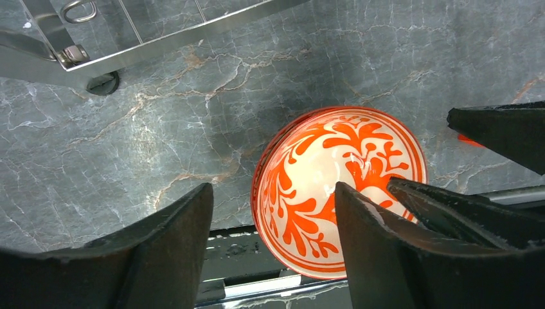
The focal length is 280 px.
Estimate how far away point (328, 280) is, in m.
0.261
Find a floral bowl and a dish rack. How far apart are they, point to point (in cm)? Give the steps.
Floral bowl: pixel (345, 144), depth ≈ 20.8 cm
Dish rack: pixel (51, 61), depth ≈ 12.1 cm
Offset across the image ≈ 15.4 cm
Depth offset = 20.8 - 12.1 = 8.7 cm
Straight-line distance = √(offset across the image² + depth offset²) = √(15.4² + 8.7²) = 17.7 cm
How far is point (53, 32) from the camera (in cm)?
12.9
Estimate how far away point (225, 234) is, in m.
0.236
